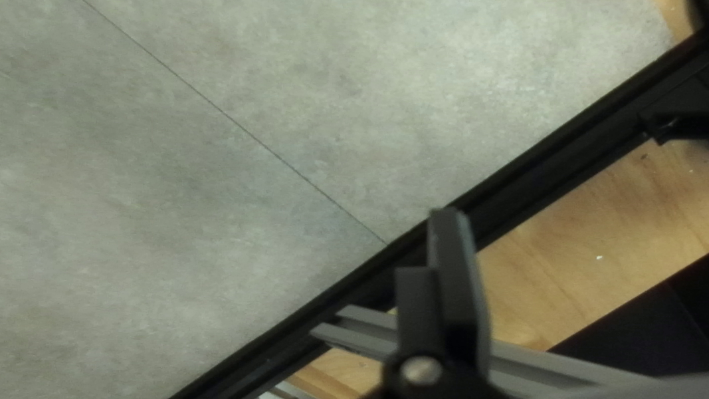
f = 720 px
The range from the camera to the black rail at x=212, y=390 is 37.9 centimetres.
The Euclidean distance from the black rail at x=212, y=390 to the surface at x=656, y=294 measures 33.5 centimetres.
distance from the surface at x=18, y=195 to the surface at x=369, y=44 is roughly 15.3 centimetres
